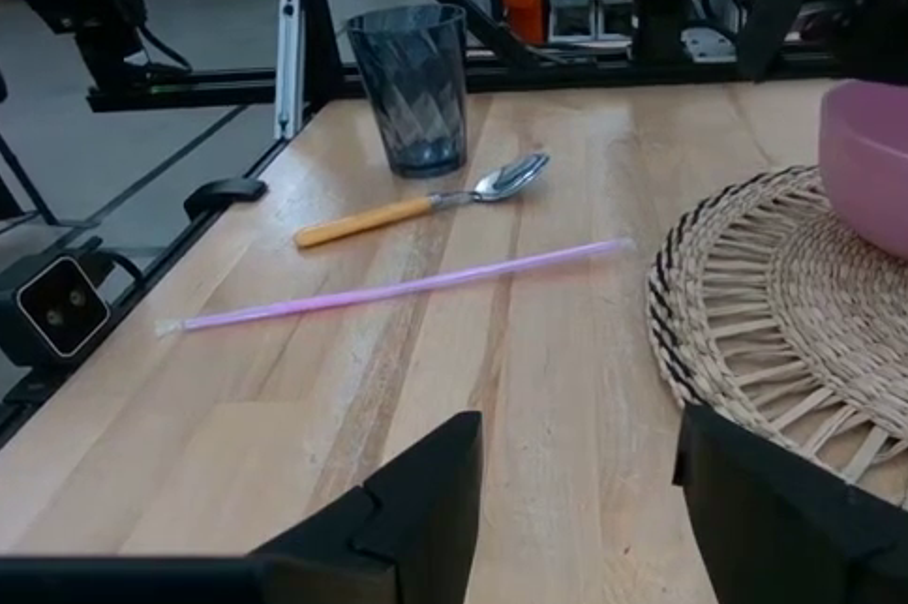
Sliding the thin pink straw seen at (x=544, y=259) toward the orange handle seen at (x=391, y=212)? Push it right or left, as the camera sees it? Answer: left
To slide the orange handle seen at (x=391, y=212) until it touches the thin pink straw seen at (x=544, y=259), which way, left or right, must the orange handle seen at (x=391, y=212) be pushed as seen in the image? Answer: right
